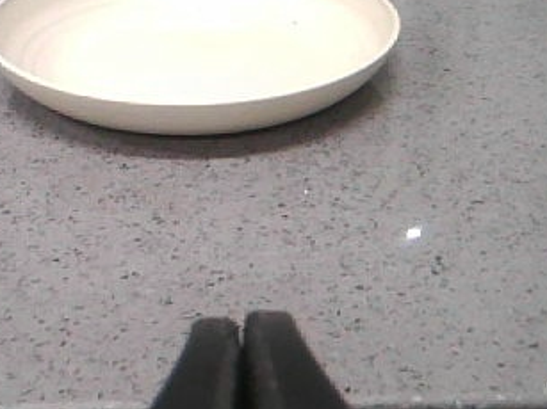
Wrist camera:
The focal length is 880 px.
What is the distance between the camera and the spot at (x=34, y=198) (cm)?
33.0 cm or so.
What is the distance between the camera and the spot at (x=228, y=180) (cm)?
34.3 cm or so.
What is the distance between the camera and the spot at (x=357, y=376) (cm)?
25.6 cm or so.
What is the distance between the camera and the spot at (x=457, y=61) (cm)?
45.0 cm or so.
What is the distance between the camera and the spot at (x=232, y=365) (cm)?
10.2 cm or so.
